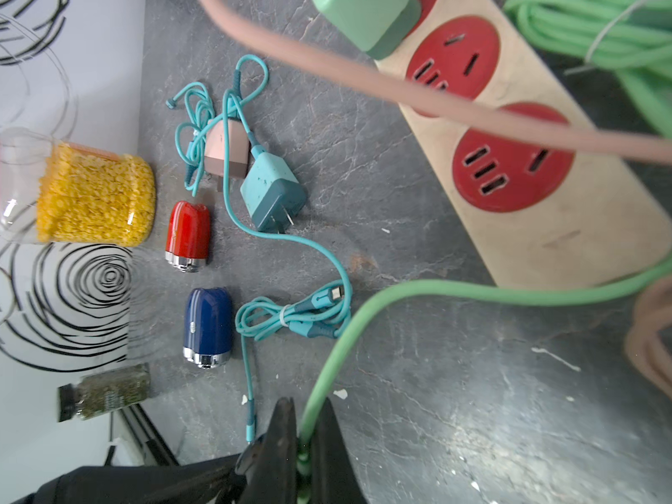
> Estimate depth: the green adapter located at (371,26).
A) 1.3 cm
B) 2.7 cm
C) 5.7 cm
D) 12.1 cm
D
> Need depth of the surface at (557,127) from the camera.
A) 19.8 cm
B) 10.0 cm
B
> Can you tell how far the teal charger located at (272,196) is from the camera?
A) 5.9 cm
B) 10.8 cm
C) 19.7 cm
C
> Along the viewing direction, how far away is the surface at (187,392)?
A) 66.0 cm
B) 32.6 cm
B
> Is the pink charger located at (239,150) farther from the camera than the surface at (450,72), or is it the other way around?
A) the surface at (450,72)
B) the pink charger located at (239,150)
B
